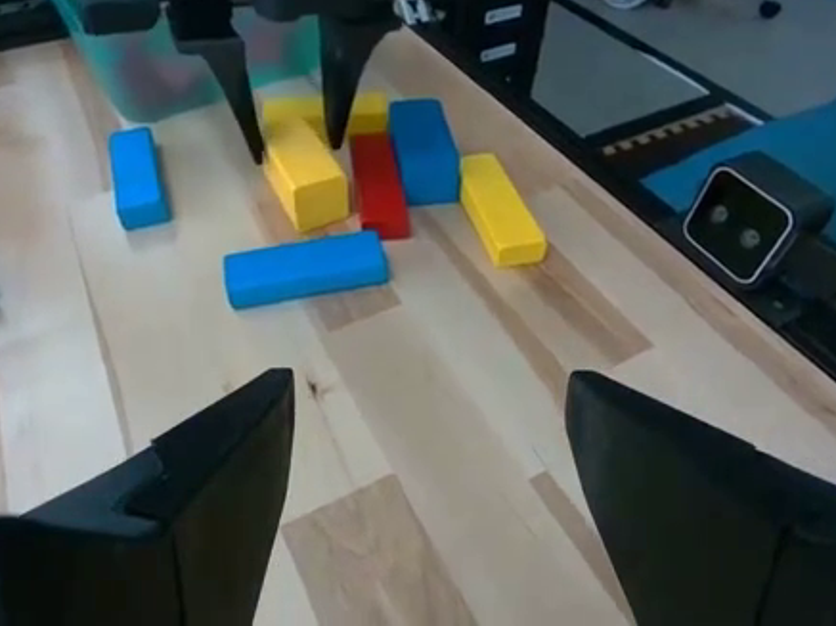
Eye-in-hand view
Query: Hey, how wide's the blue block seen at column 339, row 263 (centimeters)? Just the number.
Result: 2.7
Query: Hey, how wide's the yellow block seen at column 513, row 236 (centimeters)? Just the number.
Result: 2.7
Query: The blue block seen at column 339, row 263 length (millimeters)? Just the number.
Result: 75
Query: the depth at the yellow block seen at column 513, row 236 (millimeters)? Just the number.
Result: 300
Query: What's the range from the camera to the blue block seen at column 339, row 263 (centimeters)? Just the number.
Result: 29.0
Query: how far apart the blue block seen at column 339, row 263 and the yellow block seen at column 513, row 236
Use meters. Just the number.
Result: 0.085
